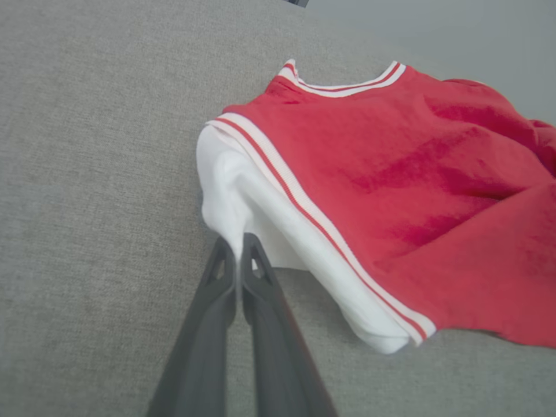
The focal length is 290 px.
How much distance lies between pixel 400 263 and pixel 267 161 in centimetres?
8.4

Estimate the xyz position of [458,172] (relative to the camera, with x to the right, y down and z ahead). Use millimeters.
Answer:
(124, -25, 214)

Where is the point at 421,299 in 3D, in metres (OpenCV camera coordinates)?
(0.068, 0.043, 0.147)

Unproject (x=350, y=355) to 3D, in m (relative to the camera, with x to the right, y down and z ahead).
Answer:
(0.035, 0.072, 0.147)

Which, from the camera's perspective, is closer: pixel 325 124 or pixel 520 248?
pixel 325 124

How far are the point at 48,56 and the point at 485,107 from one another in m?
0.305

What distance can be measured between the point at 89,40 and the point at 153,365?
194 mm

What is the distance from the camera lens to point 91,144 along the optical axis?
136mm

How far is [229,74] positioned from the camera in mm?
198

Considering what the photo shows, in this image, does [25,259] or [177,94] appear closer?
[25,259]

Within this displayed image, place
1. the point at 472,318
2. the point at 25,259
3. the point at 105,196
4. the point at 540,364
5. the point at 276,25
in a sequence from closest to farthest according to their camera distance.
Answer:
the point at 25,259, the point at 105,196, the point at 472,318, the point at 540,364, the point at 276,25

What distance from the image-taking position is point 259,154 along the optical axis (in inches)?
5.82

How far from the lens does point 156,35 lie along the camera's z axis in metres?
0.193

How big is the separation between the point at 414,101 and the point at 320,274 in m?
0.151

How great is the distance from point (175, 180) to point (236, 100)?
76mm

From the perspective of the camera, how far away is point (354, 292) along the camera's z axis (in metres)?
0.122

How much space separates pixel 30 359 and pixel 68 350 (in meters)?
0.013

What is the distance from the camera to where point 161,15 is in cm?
20.7

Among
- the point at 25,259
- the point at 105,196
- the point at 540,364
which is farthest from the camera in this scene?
the point at 540,364

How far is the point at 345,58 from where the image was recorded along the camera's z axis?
10.92 inches

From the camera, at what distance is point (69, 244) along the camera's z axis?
0.114 m

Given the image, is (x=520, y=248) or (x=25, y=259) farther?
(x=520, y=248)

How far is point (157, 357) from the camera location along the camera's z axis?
0.112 metres
